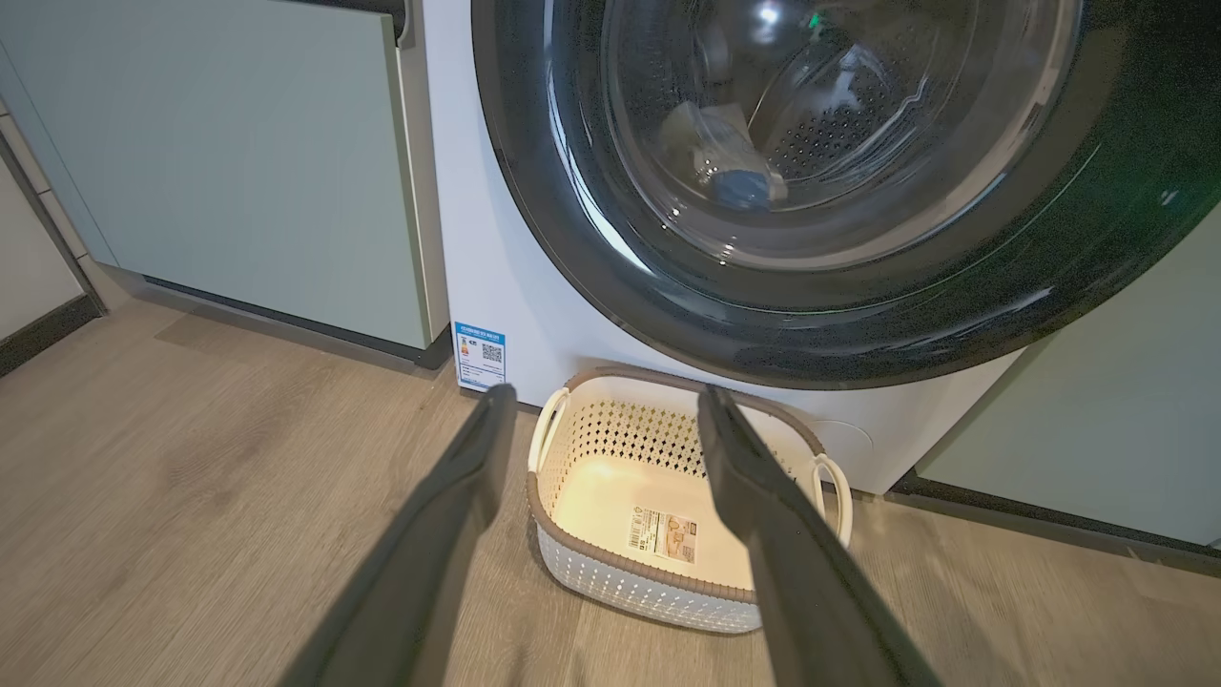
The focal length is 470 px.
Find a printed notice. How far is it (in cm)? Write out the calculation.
Location: (663, 532)
Edges: (630, 526), (695, 542)
Size in the image = √((695 - 630)² + (542 - 526)²) = 67 px
Real size ≈ 7.7 cm
Depth = focal length · real size / size in the image = 470 · 7.7 / 67 = 54.0 cm
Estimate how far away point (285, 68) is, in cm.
41.3
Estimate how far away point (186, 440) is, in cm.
58.3
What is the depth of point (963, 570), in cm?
57.0
